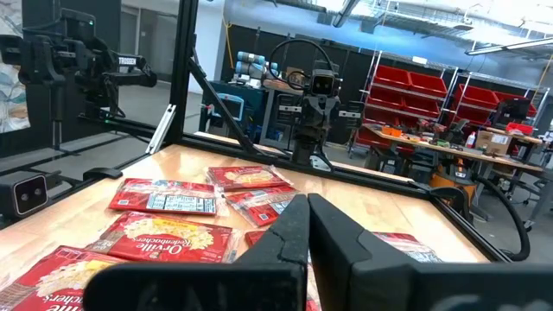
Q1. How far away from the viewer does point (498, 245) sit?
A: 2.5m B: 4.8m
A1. A

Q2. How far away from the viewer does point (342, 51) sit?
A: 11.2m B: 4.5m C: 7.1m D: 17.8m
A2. B

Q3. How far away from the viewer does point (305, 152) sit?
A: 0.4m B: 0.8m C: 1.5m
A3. B

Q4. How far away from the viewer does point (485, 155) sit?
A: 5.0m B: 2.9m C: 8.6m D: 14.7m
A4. B

